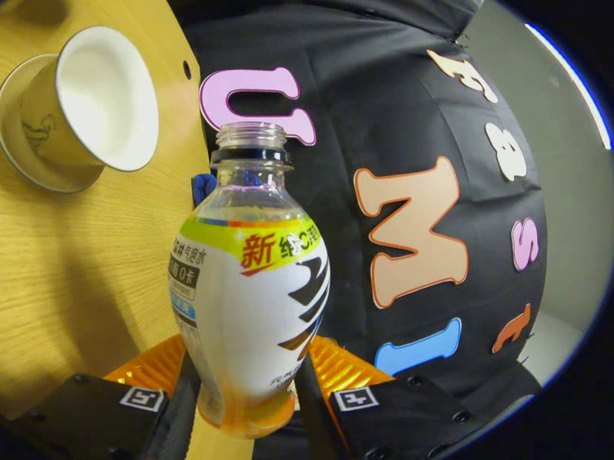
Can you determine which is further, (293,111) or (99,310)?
(293,111)

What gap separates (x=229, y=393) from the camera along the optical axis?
0.083 m

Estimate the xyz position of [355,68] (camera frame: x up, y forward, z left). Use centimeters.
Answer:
(54.7, 59.8, -18.4)

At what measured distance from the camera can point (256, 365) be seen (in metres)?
0.078

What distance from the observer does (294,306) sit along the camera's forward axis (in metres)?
0.076

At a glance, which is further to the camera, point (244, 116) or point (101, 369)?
point (244, 116)

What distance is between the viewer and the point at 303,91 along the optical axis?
579 mm

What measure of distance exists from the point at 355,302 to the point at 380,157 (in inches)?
15.83

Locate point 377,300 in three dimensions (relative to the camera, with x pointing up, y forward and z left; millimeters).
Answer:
(-185, 547, -171)

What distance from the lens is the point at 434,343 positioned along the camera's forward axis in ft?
1.802

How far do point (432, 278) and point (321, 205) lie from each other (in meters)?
0.356

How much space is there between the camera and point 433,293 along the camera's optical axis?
565 millimetres

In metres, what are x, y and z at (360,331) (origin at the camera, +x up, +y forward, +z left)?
(-0.274, 0.541, -0.141)

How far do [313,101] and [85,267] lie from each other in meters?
0.649

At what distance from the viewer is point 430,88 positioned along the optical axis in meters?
0.626

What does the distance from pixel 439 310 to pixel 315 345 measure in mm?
597

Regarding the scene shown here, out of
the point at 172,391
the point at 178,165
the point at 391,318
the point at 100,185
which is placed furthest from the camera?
the point at 391,318

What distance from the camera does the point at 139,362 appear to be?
79 mm

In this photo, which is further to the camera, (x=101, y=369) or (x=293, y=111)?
(x=293, y=111)

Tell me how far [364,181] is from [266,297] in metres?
0.543

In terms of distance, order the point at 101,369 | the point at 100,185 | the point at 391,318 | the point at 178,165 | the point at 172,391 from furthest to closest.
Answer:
the point at 391,318, the point at 178,165, the point at 100,185, the point at 101,369, the point at 172,391

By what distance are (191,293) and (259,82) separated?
26.75 inches

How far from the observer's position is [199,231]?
7.2 cm
